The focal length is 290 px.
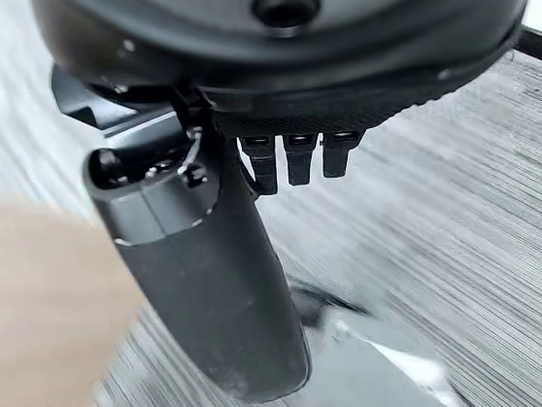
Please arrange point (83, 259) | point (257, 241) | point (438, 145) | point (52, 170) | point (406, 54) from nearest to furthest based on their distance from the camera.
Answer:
point (406, 54) < point (257, 241) < point (83, 259) < point (438, 145) < point (52, 170)

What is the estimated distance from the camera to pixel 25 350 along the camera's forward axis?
42.7 cm

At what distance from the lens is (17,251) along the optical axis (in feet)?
1.211

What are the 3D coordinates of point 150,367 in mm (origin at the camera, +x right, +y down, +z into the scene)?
(-249, 338, 590)

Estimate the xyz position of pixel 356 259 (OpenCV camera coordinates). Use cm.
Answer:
(16.2, 10.6, 55.2)

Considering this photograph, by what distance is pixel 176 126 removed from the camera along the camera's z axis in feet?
0.207

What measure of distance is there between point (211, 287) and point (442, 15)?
6.4 cm

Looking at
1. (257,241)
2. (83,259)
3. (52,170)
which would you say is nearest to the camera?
(257,241)

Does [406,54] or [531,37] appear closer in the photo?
[406,54]

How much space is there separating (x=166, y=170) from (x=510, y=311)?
0.602m

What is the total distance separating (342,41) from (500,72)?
0.704m

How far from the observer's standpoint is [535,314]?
46.3cm

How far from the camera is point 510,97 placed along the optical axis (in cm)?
55.0

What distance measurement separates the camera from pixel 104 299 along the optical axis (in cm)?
51.8

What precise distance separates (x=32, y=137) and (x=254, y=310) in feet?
3.809

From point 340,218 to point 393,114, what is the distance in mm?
526

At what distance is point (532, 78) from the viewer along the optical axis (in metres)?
0.545

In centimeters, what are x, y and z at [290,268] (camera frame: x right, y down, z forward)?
(4.0, 13.0, 58.0)

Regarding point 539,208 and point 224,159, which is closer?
point 224,159

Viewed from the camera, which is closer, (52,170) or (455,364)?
(455,364)

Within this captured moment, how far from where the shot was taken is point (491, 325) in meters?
0.470

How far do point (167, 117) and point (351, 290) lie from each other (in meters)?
0.540

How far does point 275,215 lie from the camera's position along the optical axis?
618 millimetres
